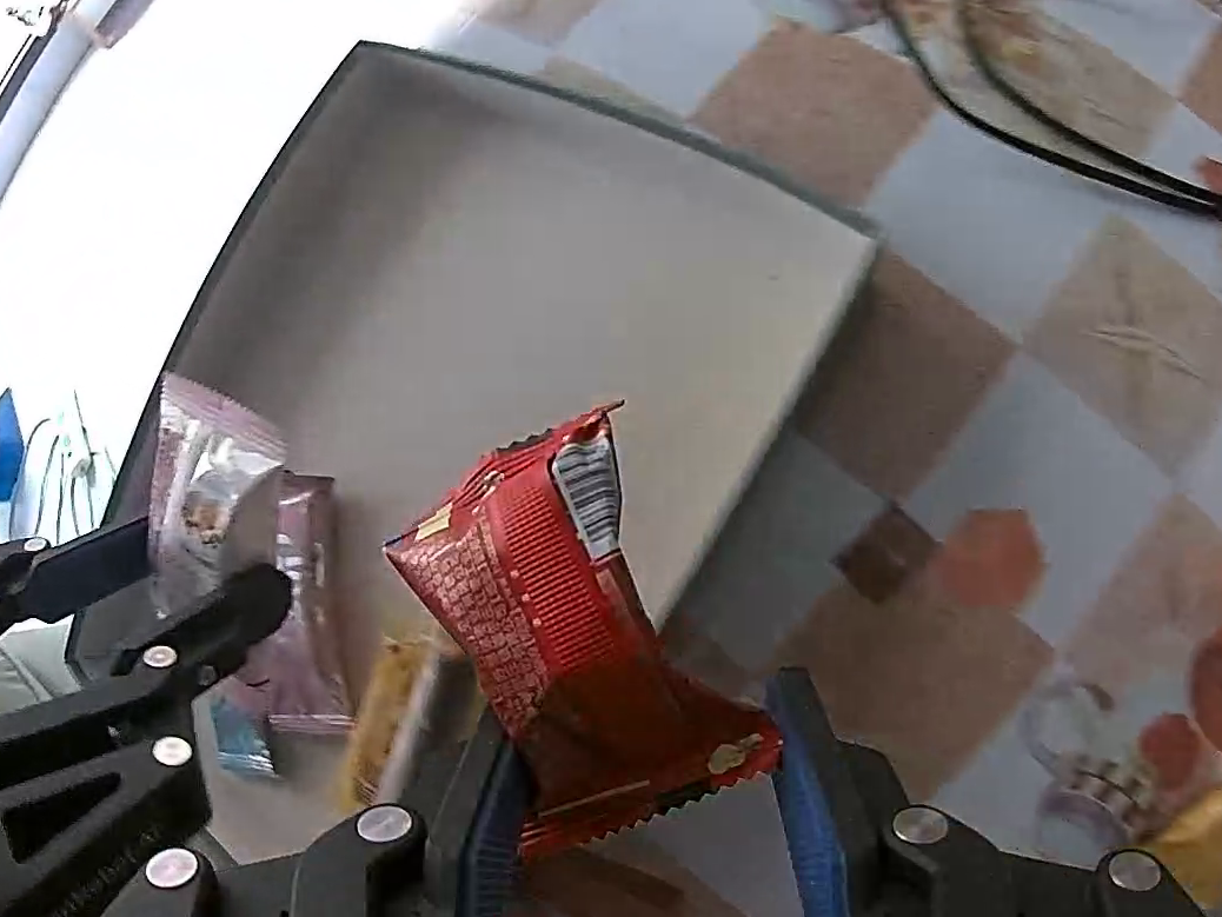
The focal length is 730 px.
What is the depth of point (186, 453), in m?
0.157
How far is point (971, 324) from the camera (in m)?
0.195
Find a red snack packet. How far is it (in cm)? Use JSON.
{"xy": [518, 565], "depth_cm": 9.6}
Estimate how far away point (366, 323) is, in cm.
24.1
